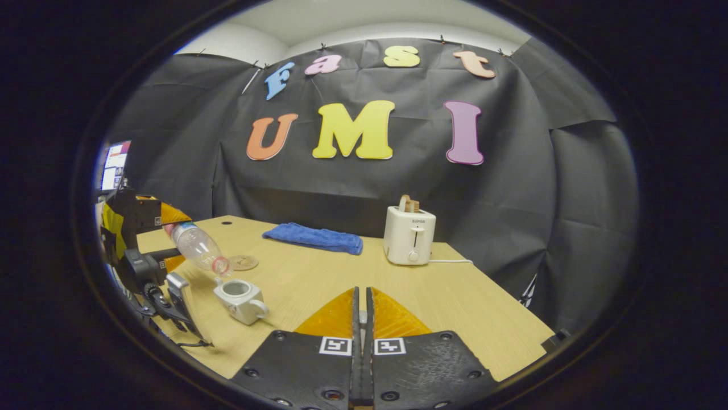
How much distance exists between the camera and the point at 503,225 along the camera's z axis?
0.566 metres

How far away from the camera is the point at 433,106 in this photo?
604 millimetres

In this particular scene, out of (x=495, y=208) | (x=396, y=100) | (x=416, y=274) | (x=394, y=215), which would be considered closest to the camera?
(x=416, y=274)

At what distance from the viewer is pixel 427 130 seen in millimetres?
618

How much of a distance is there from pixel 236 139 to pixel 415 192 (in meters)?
1.069

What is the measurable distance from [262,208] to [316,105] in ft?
2.123

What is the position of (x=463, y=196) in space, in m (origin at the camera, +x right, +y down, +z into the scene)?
(0.374, -0.054, 0.624)

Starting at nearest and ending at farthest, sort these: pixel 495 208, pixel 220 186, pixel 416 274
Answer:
pixel 416 274
pixel 495 208
pixel 220 186

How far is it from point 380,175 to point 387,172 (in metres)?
0.030

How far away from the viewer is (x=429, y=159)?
0.631 m

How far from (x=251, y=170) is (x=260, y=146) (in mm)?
159

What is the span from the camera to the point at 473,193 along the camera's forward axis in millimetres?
607

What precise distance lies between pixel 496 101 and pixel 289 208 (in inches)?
42.97

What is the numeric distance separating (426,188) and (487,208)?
0.865 feet

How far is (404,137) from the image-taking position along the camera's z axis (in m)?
0.656

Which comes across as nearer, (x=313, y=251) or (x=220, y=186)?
(x=313, y=251)

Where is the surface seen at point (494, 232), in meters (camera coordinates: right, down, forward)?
(0.509, 0.103, 0.585)

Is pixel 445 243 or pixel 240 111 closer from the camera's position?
pixel 445 243

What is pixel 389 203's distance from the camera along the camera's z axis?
2.295 ft

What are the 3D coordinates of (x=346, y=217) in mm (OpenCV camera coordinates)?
(-81, 40, 747)

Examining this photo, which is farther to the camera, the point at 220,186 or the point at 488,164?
the point at 220,186

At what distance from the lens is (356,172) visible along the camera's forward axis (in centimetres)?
72.4

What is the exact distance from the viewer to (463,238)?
2.131 feet
